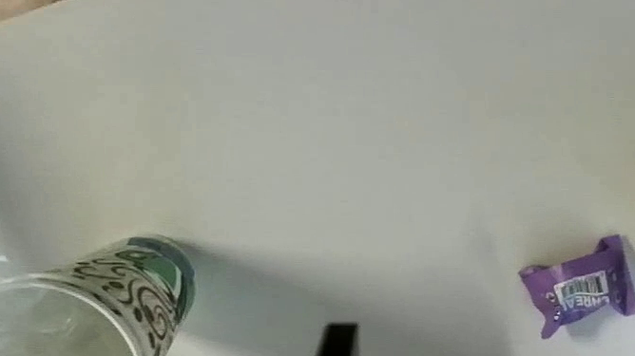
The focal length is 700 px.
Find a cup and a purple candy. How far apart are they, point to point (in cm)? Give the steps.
Cup: at (64, 335), depth ≈ 33.6 cm
Purple candy: at (584, 286), depth ≈ 40.8 cm
Gap across the image ≈ 26.9 cm
Depth gap = 40.8 - 33.6 = 7.2 cm
Distance = √(gap across the image² + depth gap²) = √(26.9² + 7.2²) = 27.8 cm
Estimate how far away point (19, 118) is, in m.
0.410
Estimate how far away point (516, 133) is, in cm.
40.2
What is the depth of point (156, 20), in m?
0.388
